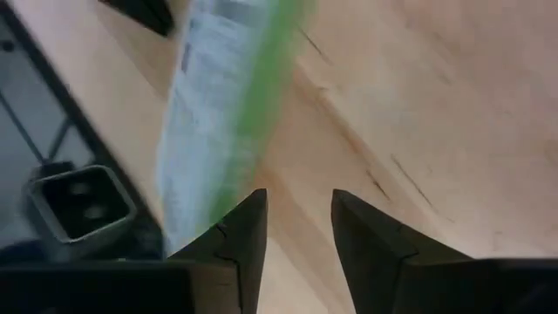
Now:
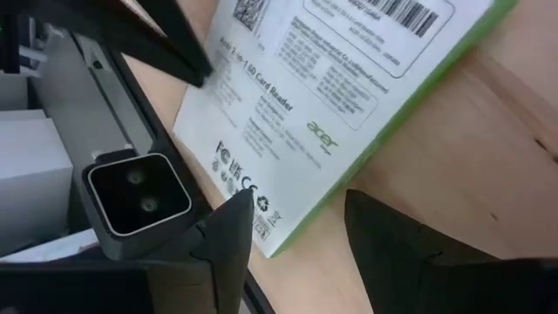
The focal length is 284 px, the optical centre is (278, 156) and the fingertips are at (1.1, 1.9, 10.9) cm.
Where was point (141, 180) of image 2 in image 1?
[84, 192]
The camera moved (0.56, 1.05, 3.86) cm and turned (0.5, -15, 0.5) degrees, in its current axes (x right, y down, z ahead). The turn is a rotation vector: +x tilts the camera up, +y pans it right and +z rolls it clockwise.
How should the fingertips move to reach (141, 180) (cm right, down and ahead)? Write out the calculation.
Same point in image 1: (84, 192)
Lens distortion: small
Corrected for the turn = (84, 192) rotated by (-0.5, 15, -0.5) degrees = (178, 191)
Shift in x = 178 - 141 = 37 px
Pixels from centre = 178 - 278 = -100 px
Depth = (focal length * move right - pixels from centre * move ahead) / shift = (284 * 0.56 - (-100) * 3.86) / 37 = (159.04 - (-386)) / 37 = 545.04 / 37 = 14.7 cm
Right of the camera = (x - centre x) * depth / focal length = (141 - 278) * 14.7 / 284 = -7.1 cm
Down from the camera = (y - centre y) * depth / focal length = (180 - 156) * 14.7 / 284 = 1.2 cm
From the fingertips = (right, down, depth) - fingertips = (-7.1, 1.2, 14.7) - (1.1, 1.9, 10.9) = (-8.2, -0.7, 3.8) cm
Would closing now pinch that exact spot? no
